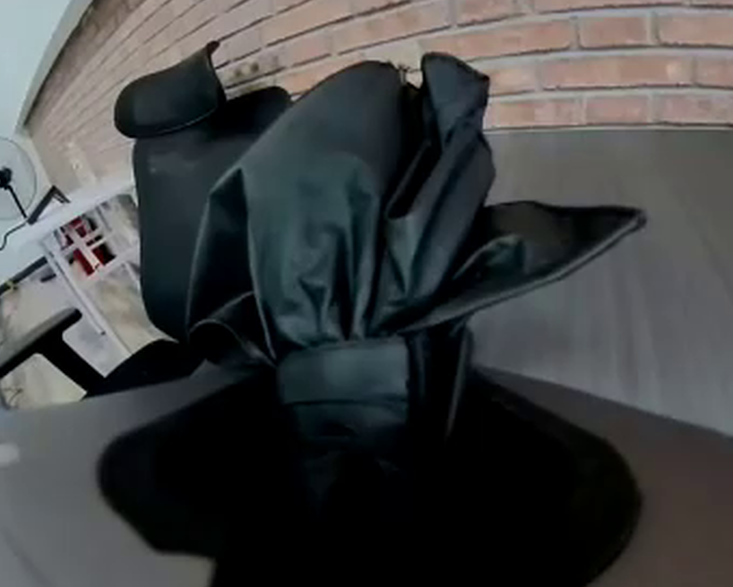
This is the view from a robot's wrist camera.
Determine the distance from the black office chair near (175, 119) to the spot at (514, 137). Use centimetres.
Approximately 66.7 centimetres
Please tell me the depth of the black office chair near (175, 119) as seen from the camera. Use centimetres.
Approximately 55.5 centimetres
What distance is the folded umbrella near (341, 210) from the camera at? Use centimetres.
Approximately 8.4 centimetres
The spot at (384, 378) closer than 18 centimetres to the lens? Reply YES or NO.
YES
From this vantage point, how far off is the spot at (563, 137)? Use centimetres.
Approximately 40.4 centimetres
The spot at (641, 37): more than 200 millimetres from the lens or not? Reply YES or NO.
YES
